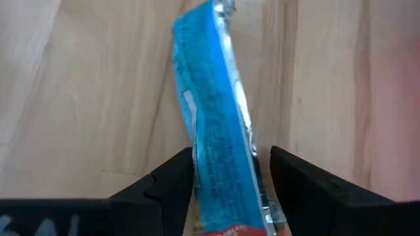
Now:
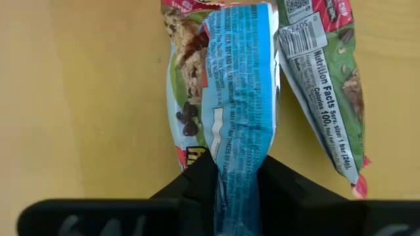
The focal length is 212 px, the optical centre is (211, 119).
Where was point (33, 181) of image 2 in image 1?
out of view
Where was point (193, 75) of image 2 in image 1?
out of view
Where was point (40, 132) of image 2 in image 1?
out of view
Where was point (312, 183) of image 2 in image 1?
on the gripper
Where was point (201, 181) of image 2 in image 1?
on the gripper
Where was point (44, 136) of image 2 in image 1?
out of view
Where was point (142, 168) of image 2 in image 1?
out of view
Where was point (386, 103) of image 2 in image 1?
out of view
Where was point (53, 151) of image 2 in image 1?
out of view
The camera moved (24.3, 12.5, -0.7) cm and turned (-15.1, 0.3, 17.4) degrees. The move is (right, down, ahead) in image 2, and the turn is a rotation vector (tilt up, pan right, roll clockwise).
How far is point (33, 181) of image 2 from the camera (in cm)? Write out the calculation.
Match in image 1: out of view, so can't triangulate
Estimated depth ≈ 12.9 cm
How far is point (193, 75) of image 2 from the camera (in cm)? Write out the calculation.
Match in image 1: out of view, so can't triangulate
Estimated depth ≈ 9.6 cm
